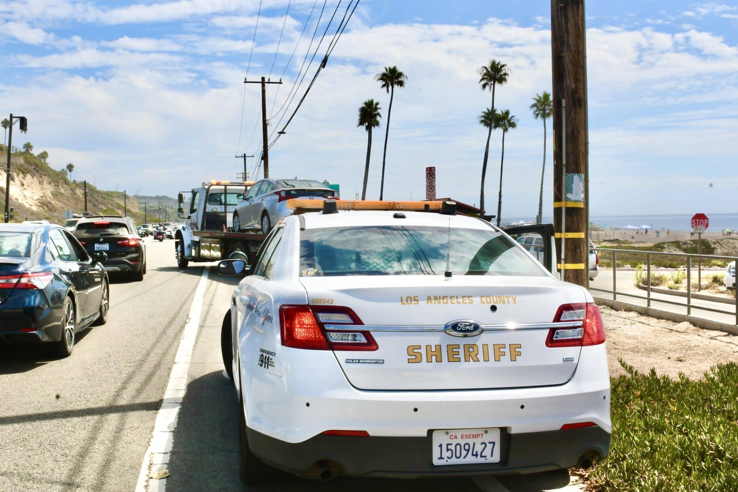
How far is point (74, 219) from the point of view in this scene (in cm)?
2379

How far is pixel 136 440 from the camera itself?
16.7 ft

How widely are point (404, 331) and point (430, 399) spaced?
34cm

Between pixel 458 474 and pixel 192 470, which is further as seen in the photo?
pixel 192 470

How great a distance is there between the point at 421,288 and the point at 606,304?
464 inches

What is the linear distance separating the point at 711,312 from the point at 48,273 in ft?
35.6

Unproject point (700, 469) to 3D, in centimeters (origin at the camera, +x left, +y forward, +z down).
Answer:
(-197, 428, 133)

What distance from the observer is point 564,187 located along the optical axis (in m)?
8.03

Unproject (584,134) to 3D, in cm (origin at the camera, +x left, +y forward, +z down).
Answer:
(-236, 789, -122)

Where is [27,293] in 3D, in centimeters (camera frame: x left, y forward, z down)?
(347, 724, 48)

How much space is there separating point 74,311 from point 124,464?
427 cm

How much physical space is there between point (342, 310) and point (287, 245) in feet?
3.55

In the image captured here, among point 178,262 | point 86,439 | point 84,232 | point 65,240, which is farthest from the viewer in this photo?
point 178,262

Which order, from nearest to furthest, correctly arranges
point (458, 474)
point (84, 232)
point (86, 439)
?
point (458, 474) < point (86, 439) < point (84, 232)

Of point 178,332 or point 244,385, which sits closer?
point 244,385

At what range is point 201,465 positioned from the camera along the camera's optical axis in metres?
4.61

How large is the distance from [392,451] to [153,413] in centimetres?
310

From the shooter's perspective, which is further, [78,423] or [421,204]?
[421,204]

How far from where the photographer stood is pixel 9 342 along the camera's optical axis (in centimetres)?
720

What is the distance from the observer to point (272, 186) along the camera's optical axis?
1695cm

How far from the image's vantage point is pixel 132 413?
5791 mm

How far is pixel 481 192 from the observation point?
69.8 metres

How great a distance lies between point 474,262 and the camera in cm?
420
